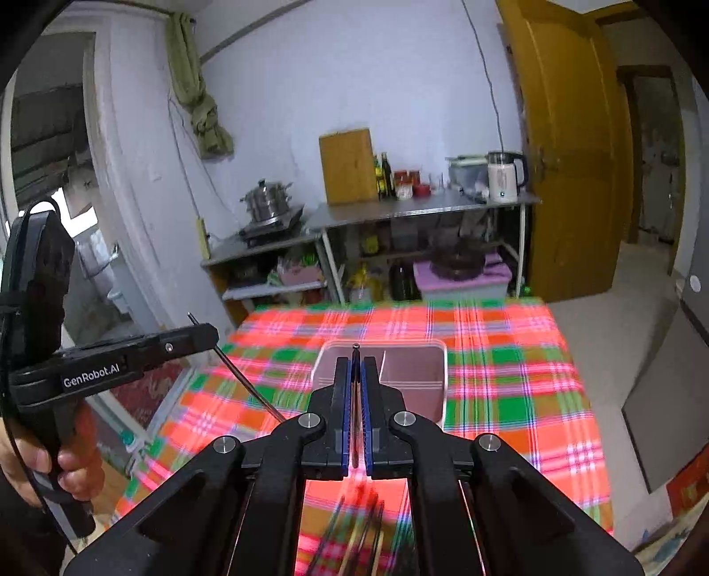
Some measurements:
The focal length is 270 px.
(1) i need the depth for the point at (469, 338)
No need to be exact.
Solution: around 19 inches
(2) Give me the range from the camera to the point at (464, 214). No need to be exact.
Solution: around 57 inches
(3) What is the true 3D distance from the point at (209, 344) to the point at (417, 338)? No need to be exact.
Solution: around 17 inches
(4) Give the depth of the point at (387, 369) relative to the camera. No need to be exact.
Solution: around 13 inches
